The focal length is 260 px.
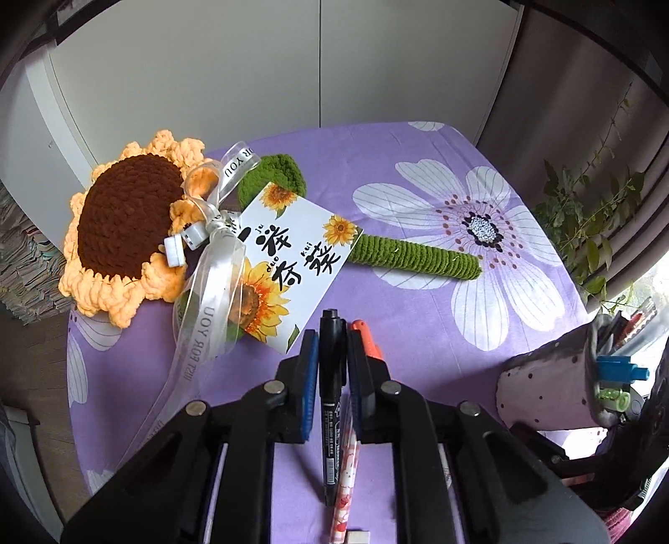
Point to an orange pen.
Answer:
(368, 339)

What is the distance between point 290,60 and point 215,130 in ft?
0.69

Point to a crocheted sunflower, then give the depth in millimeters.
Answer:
(126, 226), 151 millimeters

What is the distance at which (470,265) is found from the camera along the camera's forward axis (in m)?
0.20

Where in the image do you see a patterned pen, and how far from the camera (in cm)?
(345, 481), 12.1 cm

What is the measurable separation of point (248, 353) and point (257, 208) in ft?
0.37

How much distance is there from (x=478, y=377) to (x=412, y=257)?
0.11 m

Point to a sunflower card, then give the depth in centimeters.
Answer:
(288, 259), 18.3 centimeters

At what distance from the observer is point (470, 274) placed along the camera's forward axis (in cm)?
19.9

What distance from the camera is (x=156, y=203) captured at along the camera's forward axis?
169mm

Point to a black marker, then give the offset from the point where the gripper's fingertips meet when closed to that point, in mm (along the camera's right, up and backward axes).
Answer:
(332, 401), offset (-1, -26, 20)

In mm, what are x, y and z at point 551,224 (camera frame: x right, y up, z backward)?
(417, 96, -361)

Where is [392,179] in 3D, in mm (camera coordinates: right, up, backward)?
(63, 105, -270)

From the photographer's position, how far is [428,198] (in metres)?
0.26

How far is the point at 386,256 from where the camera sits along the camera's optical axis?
19.5 centimetres

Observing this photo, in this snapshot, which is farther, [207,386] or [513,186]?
[513,186]

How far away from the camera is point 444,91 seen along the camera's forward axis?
497 mm

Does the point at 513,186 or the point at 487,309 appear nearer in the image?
the point at 487,309

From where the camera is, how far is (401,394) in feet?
0.24

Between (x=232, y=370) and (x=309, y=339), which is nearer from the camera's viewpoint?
(x=309, y=339)

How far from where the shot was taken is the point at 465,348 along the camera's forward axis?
18.2 centimetres

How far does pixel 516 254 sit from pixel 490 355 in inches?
4.84
